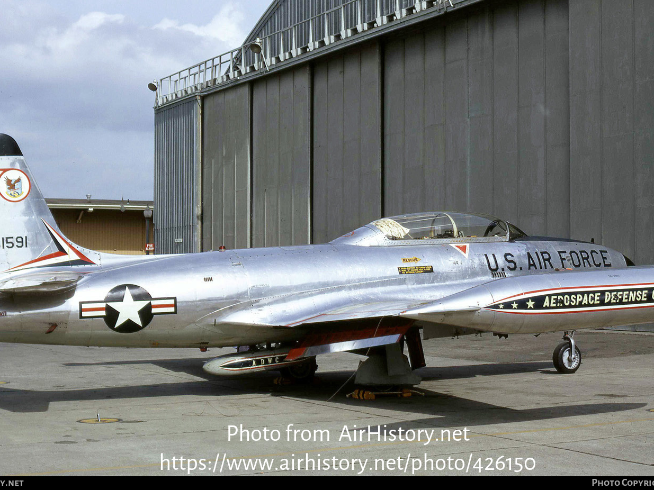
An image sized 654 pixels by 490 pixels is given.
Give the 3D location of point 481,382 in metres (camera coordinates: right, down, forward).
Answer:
(2.61, 2.32, 12.66)

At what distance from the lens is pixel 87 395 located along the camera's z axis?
1174 centimetres

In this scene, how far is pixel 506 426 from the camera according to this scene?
28.2 ft

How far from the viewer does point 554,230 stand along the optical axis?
69.3ft

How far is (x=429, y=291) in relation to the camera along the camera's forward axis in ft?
37.8

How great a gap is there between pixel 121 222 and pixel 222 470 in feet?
181

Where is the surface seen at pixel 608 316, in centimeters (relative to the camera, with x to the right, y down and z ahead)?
(348, 88, 927)

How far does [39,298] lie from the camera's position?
392 inches

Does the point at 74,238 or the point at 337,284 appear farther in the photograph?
the point at 74,238

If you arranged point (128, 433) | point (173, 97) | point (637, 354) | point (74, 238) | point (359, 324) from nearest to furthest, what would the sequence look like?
point (128, 433) → point (359, 324) → point (637, 354) → point (173, 97) → point (74, 238)

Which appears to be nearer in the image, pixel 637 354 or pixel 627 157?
pixel 637 354

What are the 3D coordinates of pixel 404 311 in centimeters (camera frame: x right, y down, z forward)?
(98, 84, 951)

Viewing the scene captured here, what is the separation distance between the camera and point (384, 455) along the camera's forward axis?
715 cm

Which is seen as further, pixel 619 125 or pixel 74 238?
pixel 74 238

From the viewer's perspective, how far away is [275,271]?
11.2 metres

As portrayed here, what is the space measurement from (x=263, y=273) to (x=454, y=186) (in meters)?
14.0

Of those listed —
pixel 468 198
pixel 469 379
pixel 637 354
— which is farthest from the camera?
pixel 468 198

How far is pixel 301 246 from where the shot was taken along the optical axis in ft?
39.5

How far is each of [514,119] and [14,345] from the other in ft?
52.1

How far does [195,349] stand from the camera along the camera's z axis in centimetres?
1995

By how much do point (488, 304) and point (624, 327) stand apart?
12701 millimetres

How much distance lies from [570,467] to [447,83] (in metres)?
19.2

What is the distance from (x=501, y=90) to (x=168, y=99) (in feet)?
72.6
